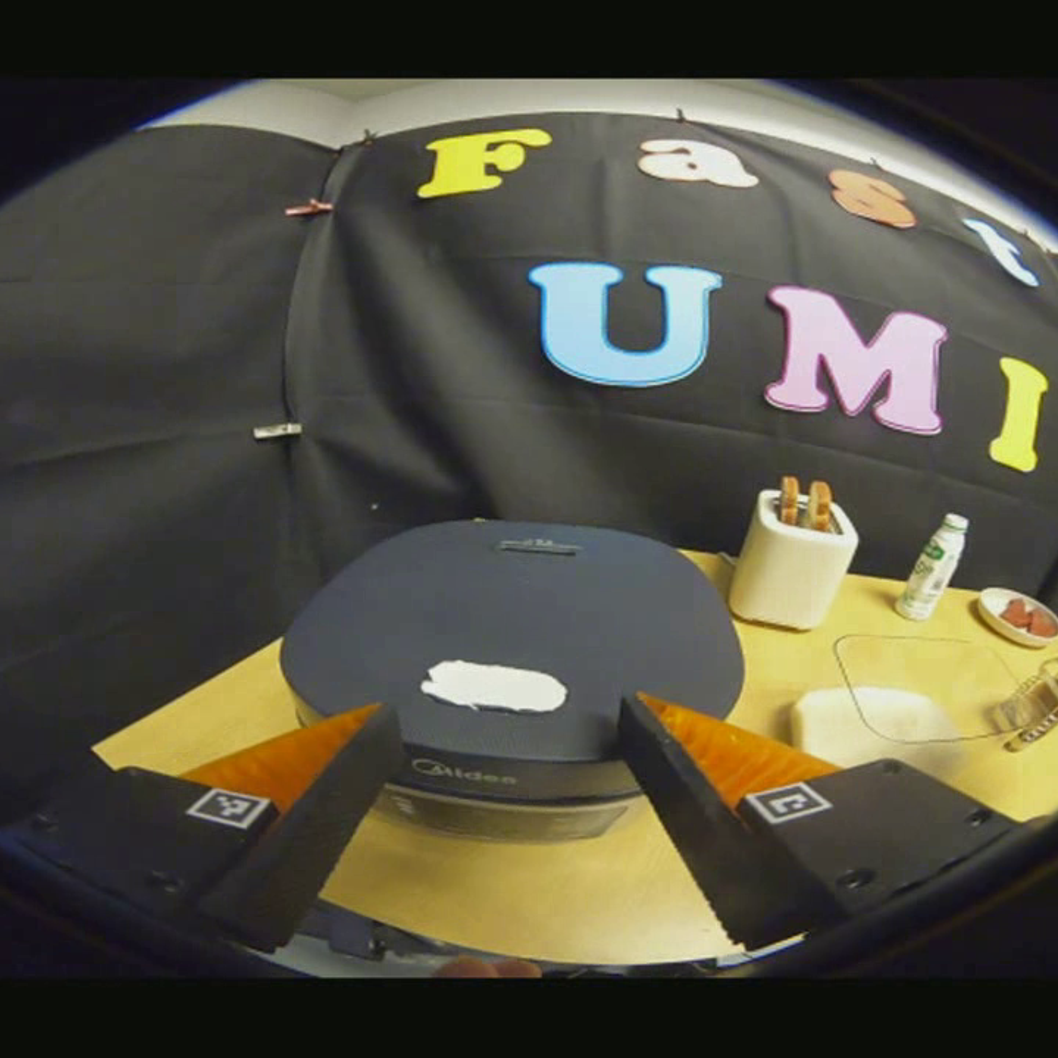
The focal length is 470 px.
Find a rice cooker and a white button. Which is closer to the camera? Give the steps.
Rice cooker: at (506, 617), depth ≈ 26.3 cm
White button: at (494, 685), depth ≈ 20.9 cm
Compare the depths: 20.9 < 26.3
Closer to the camera: white button
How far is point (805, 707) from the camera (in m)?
0.363
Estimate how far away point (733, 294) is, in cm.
64.1
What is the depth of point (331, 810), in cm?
9.0
